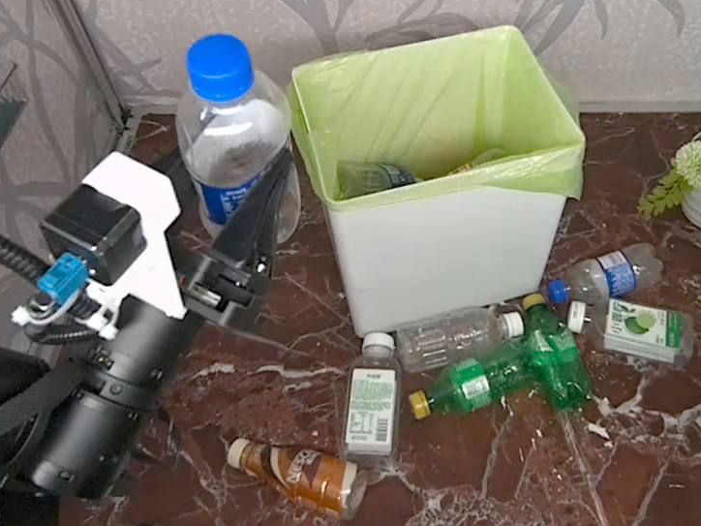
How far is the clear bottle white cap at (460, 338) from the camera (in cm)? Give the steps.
Real size ≈ 16.9 cm
Edge pixels: (398, 355), (523, 320)
Size in pixels = √((523 - 398)² + (355 - 320)²) = 130 px
Focal length ≈ 710 px
Depth = focal length · real size / size in pixels = 710 · 16.9 / 130 = 92.3 cm
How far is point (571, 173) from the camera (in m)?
0.782
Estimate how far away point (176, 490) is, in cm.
84.3
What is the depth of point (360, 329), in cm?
94.4
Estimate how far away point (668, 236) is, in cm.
107.5
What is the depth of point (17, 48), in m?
1.002
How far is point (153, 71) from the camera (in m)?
1.212
